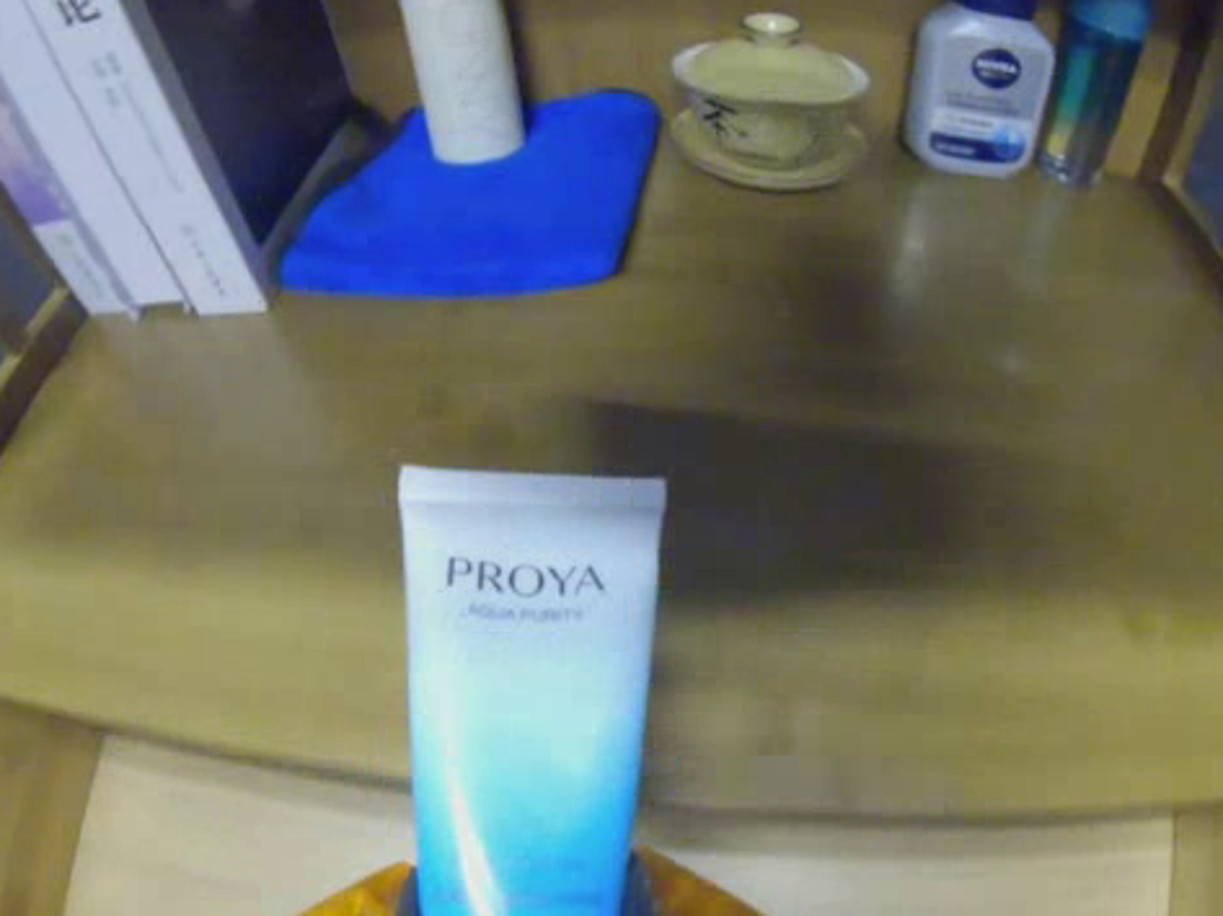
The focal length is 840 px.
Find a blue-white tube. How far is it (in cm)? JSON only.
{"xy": [531, 764], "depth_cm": 11.6}
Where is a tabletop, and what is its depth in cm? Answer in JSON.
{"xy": [306, 557], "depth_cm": 24.4}
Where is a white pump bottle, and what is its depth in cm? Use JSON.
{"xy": [458, 24], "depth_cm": 27.5}
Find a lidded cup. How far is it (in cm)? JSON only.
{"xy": [771, 94], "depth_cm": 26.7}
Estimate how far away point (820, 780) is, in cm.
19.1
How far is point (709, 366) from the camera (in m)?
0.265
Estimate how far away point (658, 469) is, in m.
0.246
